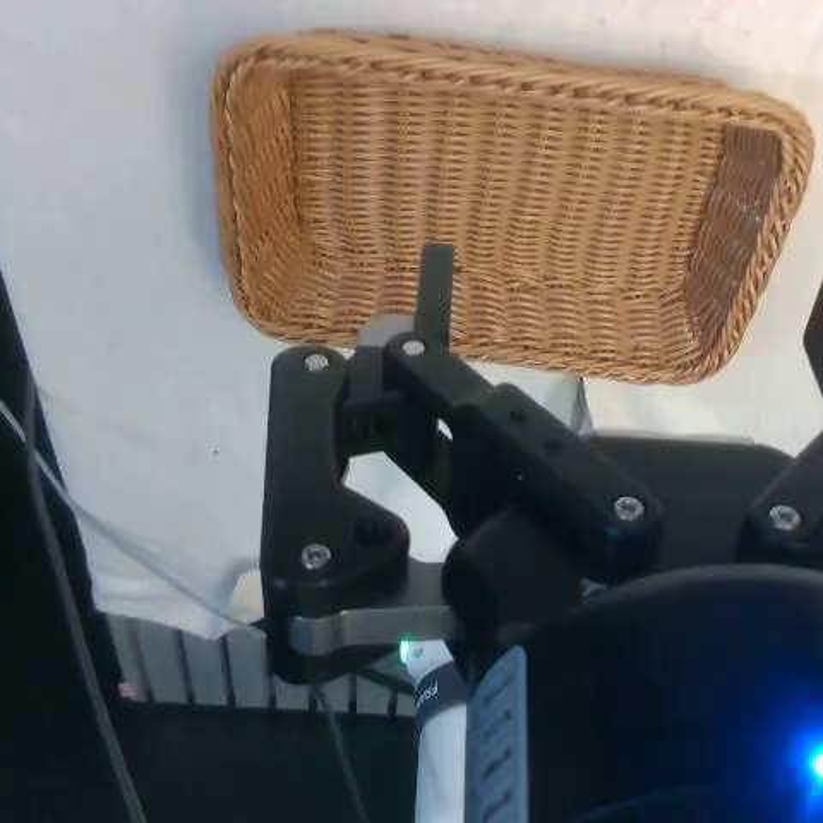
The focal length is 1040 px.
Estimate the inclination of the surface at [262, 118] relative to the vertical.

19 deg

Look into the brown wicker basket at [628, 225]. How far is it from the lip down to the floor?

2.2 in

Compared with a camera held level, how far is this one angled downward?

45 deg

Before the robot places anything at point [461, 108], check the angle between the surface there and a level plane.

2 deg

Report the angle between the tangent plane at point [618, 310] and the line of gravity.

20 deg

